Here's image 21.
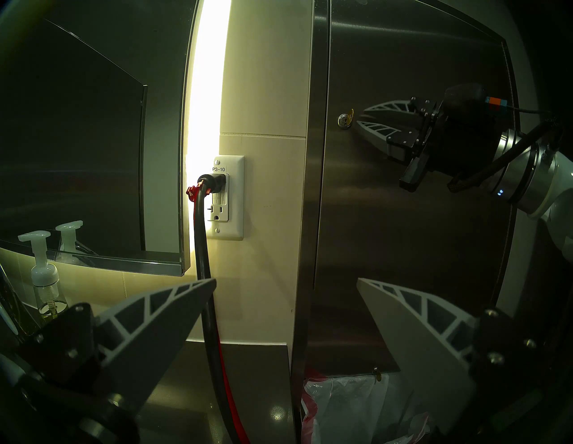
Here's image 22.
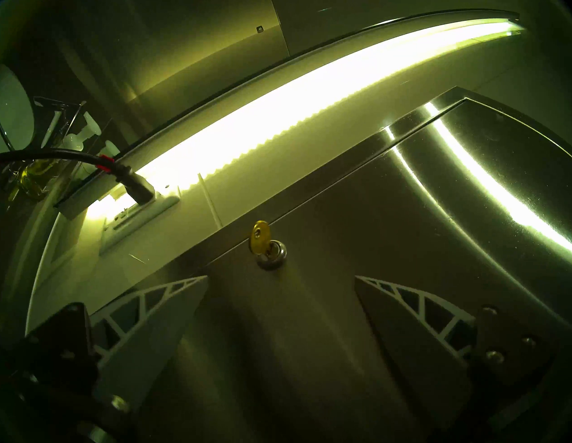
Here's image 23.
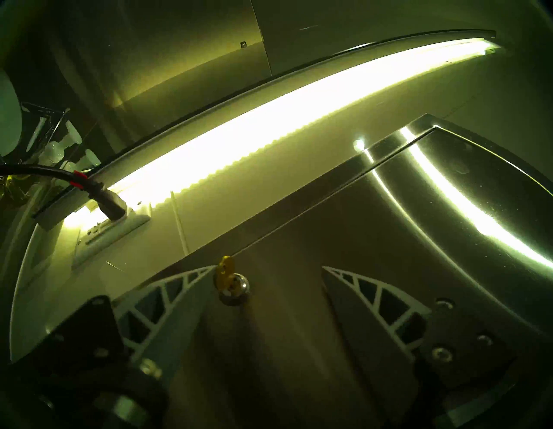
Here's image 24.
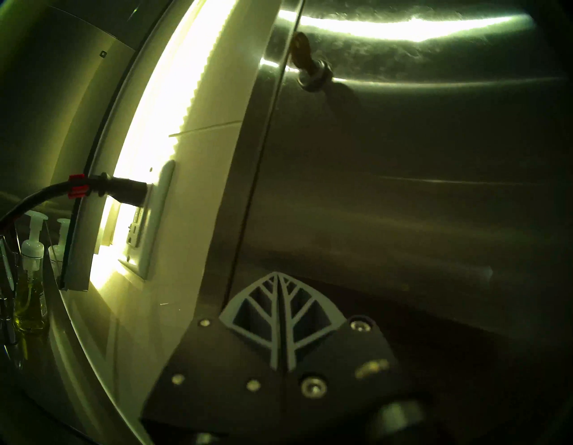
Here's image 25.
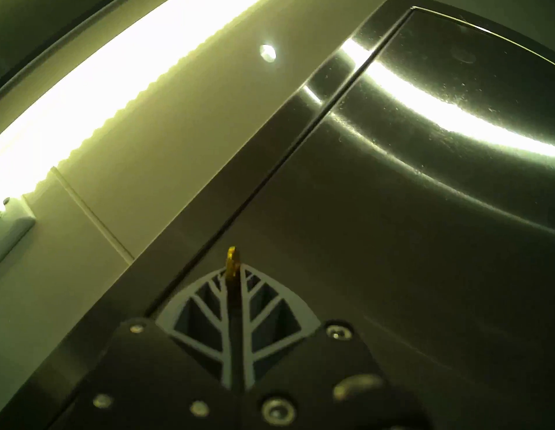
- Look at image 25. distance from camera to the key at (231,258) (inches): 4.9
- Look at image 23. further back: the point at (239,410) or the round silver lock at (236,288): round silver lock at (236,288)
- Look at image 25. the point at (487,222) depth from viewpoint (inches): 4.9
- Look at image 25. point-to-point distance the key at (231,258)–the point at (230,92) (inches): 5.0
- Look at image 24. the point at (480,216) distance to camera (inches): 2.9
